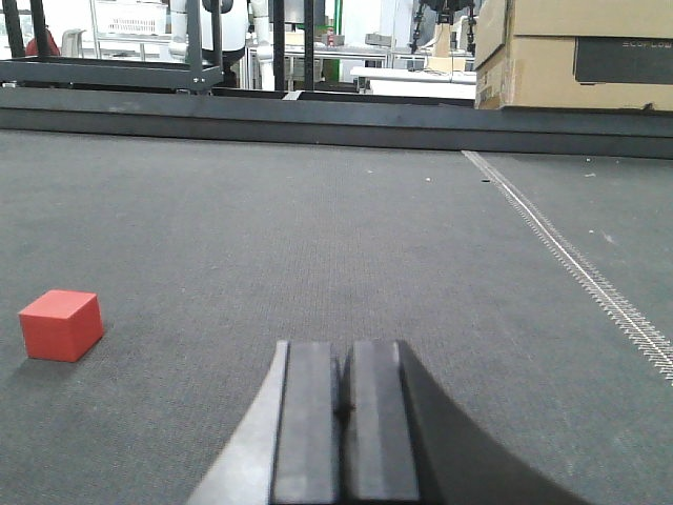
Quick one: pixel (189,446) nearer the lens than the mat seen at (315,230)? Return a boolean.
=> true
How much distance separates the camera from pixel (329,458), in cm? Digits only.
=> 8
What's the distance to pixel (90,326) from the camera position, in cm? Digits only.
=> 37
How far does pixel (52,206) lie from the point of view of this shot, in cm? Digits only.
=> 62
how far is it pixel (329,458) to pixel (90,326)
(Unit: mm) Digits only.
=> 335
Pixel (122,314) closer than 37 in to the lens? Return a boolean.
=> true
